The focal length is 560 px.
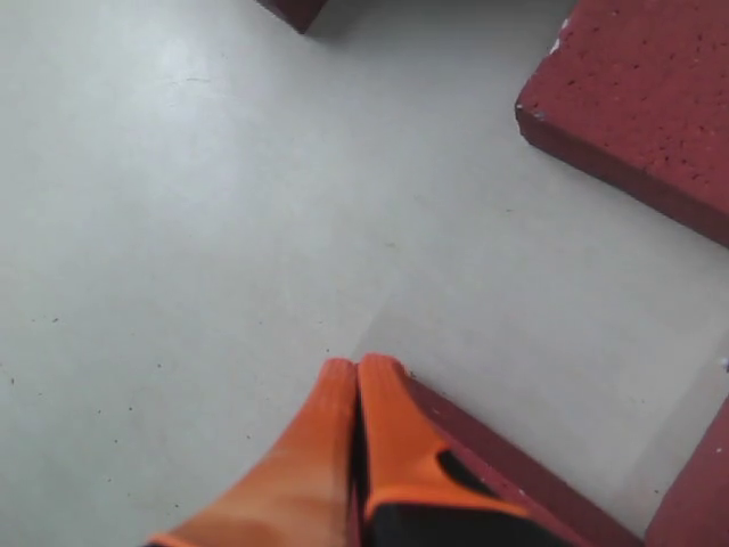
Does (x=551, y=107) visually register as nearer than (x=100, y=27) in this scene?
Yes

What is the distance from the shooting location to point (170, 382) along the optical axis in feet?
1.037

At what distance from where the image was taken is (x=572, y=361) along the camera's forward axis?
0.811 ft

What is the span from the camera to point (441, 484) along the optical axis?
0.238ft

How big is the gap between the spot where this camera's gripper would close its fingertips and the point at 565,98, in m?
0.148

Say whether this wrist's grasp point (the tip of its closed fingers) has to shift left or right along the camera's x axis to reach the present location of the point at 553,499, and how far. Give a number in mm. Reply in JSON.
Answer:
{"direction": "right", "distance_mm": 72}

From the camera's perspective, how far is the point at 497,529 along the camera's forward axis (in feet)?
0.204

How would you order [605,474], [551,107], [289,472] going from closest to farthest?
[289,472]
[551,107]
[605,474]

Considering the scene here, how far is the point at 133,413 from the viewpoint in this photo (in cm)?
32.2

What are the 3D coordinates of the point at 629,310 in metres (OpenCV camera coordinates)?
(0.114, 0.026, 0.242)

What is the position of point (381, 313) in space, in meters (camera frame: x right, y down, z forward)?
(0.009, 0.032, 0.278)

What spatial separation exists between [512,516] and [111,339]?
31.4cm

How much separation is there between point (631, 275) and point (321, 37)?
19.5 centimetres

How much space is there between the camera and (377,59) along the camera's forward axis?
29.0 cm

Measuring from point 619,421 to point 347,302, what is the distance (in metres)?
0.132

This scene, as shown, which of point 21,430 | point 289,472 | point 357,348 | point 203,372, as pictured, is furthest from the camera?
point 21,430

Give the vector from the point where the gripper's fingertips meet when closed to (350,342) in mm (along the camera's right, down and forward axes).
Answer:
(-6, 15, 162)

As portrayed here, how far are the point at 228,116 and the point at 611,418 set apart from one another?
0.246 metres

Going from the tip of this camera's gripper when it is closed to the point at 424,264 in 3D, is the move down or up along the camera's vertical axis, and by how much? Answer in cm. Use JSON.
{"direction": "up", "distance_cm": 2.5}

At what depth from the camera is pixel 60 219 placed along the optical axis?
1.155 ft

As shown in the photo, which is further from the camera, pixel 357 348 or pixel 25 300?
pixel 25 300

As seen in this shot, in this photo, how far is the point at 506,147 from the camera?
26.5 centimetres

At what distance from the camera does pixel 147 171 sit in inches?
13.12

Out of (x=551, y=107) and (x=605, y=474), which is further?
(x=605, y=474)

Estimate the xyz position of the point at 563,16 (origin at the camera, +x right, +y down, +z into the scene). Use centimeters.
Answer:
(9.3, -10.8, 26.3)

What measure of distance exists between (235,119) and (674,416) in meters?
0.259

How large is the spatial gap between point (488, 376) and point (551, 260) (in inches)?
2.38
